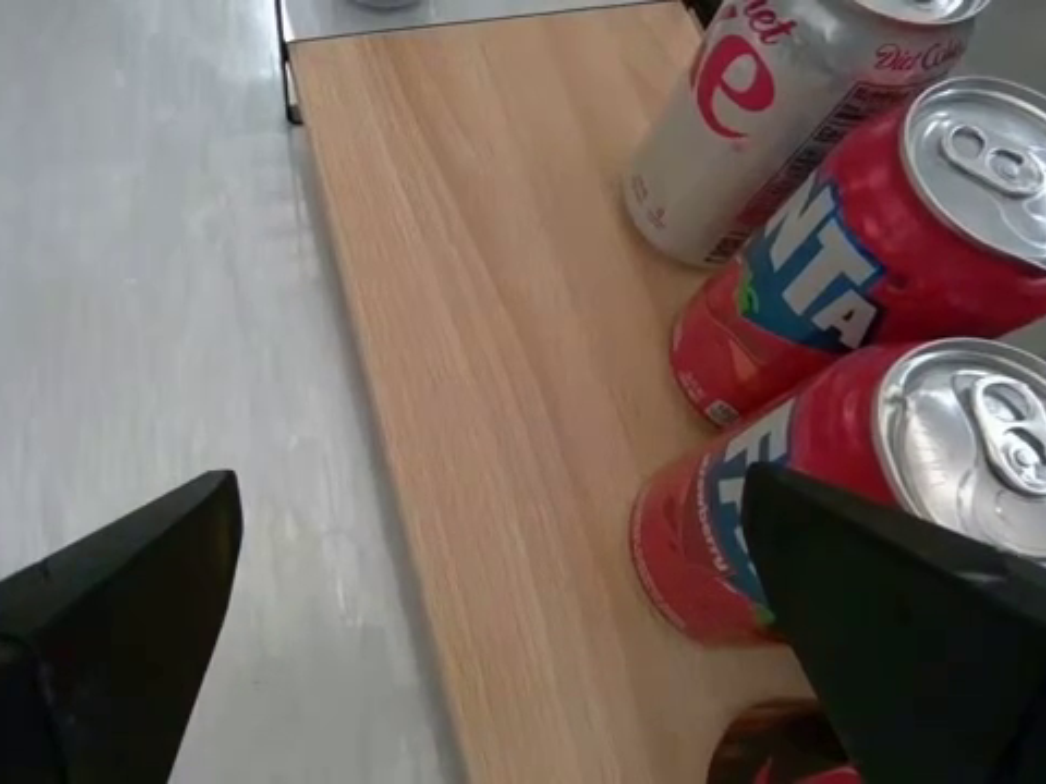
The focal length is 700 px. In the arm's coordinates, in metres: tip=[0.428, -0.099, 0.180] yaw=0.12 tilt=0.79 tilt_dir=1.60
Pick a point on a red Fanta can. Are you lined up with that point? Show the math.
Red Fanta can: pixel (931, 242)
Where the gripper would land if lowered vertically: (410, 631)
Offset right in the image ≈ 0.116 m
Offset up in the image ≈ 0.075 m
Image right, in the arm's axes = (cos(yaw), sin(yaw)) = (cos(0.12), sin(0.12)) = (0.993, 0.120)
Image up, in the arm's axes = (-sin(yaw), cos(yaw)) = (-0.120, 0.993)
Move = offset right · image right + offset up · image up = 0.116 · (0.993, 0.120) + 0.075 · (-0.120, 0.993) = (0.106, 0.088) m
Goal = tip + move = (0.428, -0.099) + (0.106, 0.088) = (0.534, -0.011) m
Length of the move = √(0.106² + 0.088²) = 0.138 m
Lined up (within 0.02 m)? 0.138 ≥ 0.02, so no
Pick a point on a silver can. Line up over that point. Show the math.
Silver can: pixel (809, 64)
Where the gripper would land if lowered vertically: (410, 631)
Offset right in the image ≈ 0.102 m
Offset up in the image ≈ 0.140 m
Image right, in the arm's axes = (cos(yaw), sin(yaw)) = (cos(0.12), sin(0.12)) = (0.993, 0.120)
Image up, in the arm's axes = (-sin(yaw), cos(yaw)) = (-0.120, 0.993)
Move = offset right · image right + offset up · image up = 0.102 · (0.993, 0.120) + 0.140 · (-0.120, 0.993) = (0.084, 0.151) m
Goal = tip + move = (0.428, -0.099) + (0.084, 0.151) = (0.512, 0.052) m
Length of the move = √(0.084² + 0.151²) = 0.173 m
Lined up already (within 0.02 m)? 0.173 ≥ 0.02, so no
